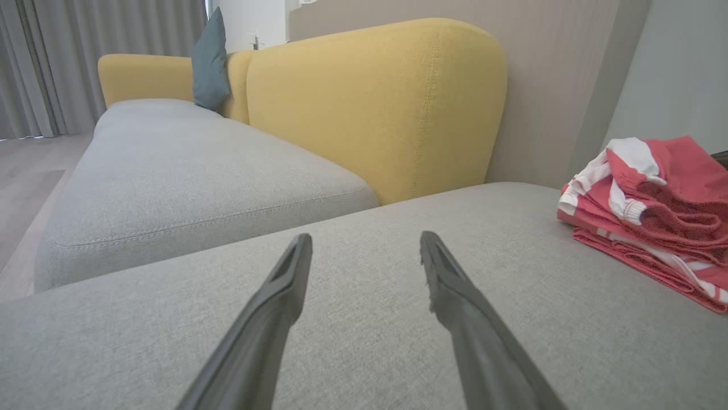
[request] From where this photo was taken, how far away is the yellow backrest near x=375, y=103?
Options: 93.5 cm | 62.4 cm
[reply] 62.4 cm
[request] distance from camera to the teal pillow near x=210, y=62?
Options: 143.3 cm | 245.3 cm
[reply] 143.3 cm
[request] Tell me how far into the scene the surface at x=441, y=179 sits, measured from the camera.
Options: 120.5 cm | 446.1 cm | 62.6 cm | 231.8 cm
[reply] 62.6 cm
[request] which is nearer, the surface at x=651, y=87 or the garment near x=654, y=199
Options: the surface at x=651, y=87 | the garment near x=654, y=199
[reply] the garment near x=654, y=199
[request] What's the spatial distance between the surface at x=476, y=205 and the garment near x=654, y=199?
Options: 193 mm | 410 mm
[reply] 193 mm
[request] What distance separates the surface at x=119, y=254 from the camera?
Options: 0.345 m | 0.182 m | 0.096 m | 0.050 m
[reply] 0.345 m
